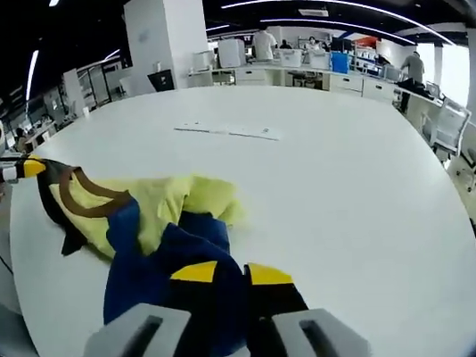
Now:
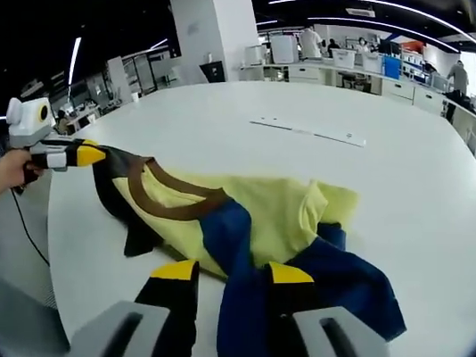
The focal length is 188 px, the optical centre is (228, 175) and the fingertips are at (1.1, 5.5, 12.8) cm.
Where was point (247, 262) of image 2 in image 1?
[136, 248]
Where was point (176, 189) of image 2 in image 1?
[94, 193]
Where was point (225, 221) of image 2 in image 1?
[120, 217]
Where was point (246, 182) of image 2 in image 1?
[147, 183]
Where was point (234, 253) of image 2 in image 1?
[127, 241]
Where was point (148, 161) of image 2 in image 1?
[75, 169]
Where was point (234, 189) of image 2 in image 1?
[137, 190]
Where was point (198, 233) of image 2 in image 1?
[105, 228]
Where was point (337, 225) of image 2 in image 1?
[209, 214]
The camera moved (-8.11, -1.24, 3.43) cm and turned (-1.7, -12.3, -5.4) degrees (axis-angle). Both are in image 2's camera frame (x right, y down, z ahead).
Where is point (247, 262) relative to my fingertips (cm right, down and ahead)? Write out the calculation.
In image 1: (136, 248)
Lens distortion: too large to triangulate
Estimated depth: about 14.6 cm
Right of the camera: about 1.6 cm
Down from the camera: about 7.4 cm
Offset = (right, down, depth) - fingertips = (1.6, 7.4, 14.6) - (1.1, 5.5, 12.8) = (0.5, 1.9, 1.8) cm
Between the fingers? no
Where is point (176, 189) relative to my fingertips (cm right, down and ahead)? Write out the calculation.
In image 1: (94, 193)
Lens distortion: too large to triangulate
Estimated depth: about 22.2 cm
Right of the camera: about -6.4 cm
Down from the camera: about 1.8 cm
Offset = (right, down, depth) - fingertips = (-6.4, 1.8, 22.2) - (1.1, 5.5, 12.8) = (-7.5, -3.7, 9.4) cm
Between the fingers? no
